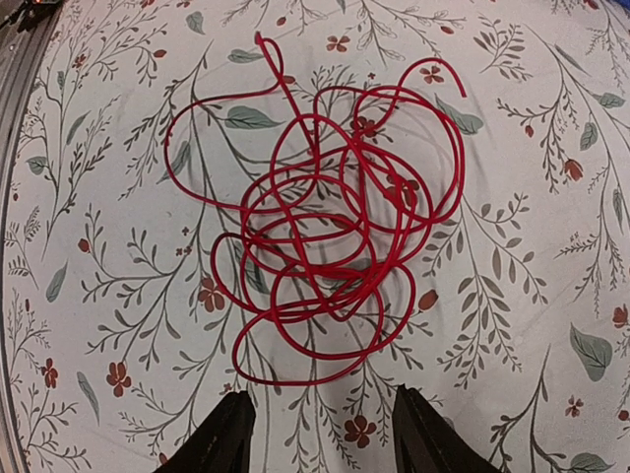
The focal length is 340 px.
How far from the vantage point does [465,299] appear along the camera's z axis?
0.424ft

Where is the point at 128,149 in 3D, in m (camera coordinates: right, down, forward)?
(-0.110, -0.050, 0.171)

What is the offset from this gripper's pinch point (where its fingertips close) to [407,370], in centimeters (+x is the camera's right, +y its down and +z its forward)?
(3.6, 0.3, 3.3)

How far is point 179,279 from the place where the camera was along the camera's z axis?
14.9 cm

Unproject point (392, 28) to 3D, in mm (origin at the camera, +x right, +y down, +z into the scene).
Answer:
(43, -117, 163)

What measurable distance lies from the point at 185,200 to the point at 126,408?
0.373 feet

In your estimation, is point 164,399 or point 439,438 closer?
point 439,438

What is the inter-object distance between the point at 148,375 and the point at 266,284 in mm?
78

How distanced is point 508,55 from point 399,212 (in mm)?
119

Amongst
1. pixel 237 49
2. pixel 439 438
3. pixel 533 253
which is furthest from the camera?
pixel 237 49

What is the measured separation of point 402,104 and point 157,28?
7.31 inches

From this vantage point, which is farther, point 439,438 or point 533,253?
point 533,253

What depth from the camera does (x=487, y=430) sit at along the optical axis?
11.5 centimetres

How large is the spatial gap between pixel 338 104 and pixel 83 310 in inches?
6.98

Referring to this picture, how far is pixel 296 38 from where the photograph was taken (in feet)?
0.559

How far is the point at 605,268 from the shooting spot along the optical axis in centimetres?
12.0

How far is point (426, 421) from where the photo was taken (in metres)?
0.071

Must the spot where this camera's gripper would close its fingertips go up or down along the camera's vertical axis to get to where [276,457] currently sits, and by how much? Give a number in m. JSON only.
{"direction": "down", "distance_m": 0.046}

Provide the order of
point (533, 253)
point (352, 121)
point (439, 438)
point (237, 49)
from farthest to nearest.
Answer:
point (237, 49), point (352, 121), point (533, 253), point (439, 438)

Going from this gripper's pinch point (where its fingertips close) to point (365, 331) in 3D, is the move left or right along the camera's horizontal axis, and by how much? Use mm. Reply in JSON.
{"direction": "right", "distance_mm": 19}

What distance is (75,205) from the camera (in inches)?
6.68

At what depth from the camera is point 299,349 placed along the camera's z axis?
0.126 meters

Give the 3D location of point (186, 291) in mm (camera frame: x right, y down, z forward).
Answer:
(-61, 26, 147)

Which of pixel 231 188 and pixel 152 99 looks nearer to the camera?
pixel 231 188

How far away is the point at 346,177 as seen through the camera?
148 millimetres

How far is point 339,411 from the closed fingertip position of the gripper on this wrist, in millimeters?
40

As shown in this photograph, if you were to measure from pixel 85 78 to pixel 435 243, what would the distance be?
26.7cm
